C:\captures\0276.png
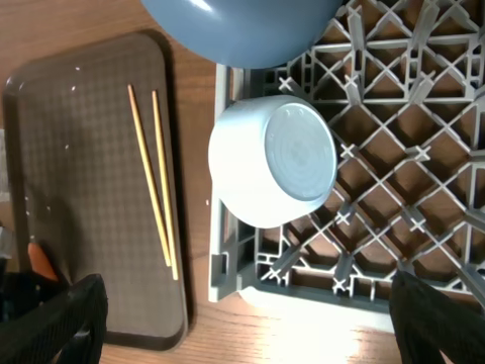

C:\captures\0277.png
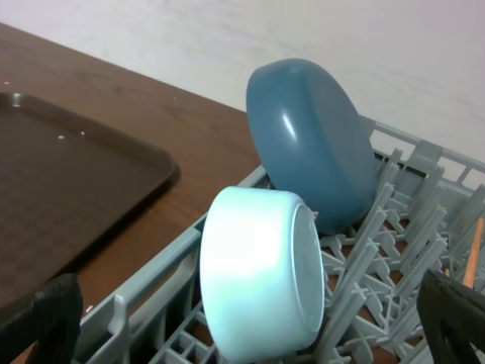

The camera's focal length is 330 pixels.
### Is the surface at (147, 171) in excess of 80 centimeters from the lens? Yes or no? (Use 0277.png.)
No

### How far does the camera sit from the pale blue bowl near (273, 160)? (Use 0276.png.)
About 24.6 centimeters

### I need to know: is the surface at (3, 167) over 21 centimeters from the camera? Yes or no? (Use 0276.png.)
Yes

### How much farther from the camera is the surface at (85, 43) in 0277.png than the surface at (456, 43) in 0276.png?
42.0 centimeters

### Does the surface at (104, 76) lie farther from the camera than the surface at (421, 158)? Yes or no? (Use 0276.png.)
Yes

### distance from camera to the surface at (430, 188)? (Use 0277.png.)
About 42.9 centimeters

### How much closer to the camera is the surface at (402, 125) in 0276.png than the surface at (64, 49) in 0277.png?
40.1 centimeters

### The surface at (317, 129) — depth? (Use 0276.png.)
About 27.6 centimeters

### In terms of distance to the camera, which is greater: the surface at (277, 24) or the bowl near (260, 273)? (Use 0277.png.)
The surface at (277, 24)

